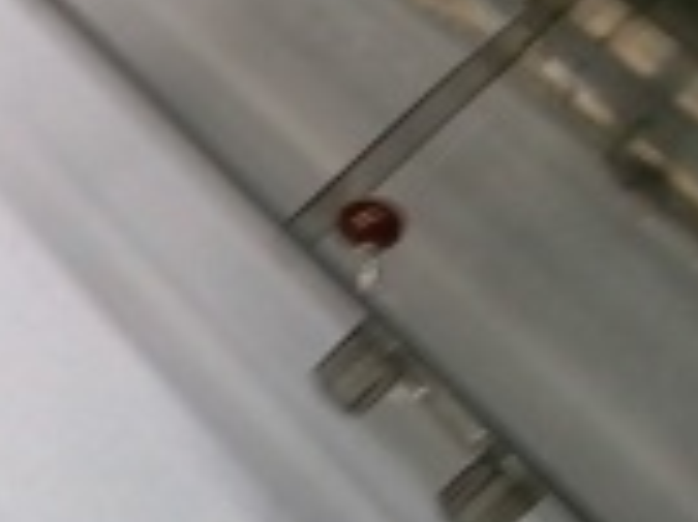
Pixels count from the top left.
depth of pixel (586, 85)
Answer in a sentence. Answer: The estimated depth of pixel (586, 85) from the camera is 21.2 centimetres.
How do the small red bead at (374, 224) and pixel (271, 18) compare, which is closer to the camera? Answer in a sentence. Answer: When the small red bead at (374, 224) and pixel (271, 18) are compared by distance to the camera, the closer is the small red bead at (374, 224).
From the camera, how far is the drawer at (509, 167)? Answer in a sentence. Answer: The camera is separated from the drawer at (509, 167) by 22.9 centimetres.
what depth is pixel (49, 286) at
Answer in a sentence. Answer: The depth of pixel (49, 286) is 22.4 centimetres.
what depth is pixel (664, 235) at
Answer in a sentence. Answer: Pixel (664, 235) sits 22.4 centimetres from the camera.
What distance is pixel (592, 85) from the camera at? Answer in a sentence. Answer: Along the camera's viewing axis, pixel (592, 85) is 21.1 centimetres out.
